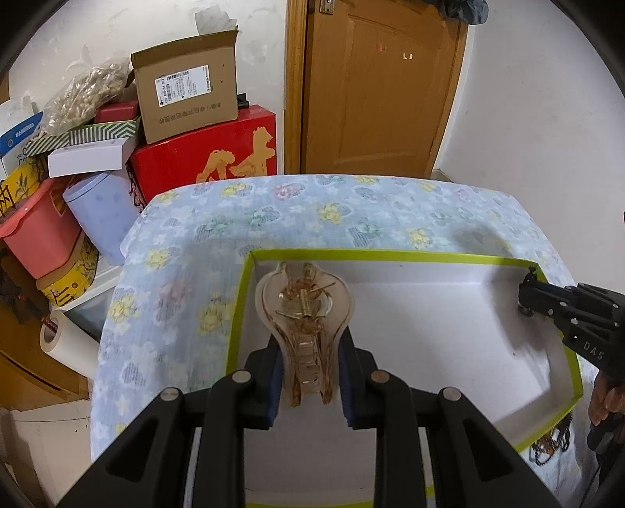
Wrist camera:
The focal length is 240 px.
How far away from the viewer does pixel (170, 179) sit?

approximately 0.517 m

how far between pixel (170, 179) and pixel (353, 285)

approximately 0.574 m

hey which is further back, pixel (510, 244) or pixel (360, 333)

pixel (510, 244)

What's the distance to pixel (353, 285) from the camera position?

approximately 0.177 m

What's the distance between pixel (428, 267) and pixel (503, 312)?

approximately 0.094 m

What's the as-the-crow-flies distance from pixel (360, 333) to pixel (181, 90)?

approximately 0.604 m

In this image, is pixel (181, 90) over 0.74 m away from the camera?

no

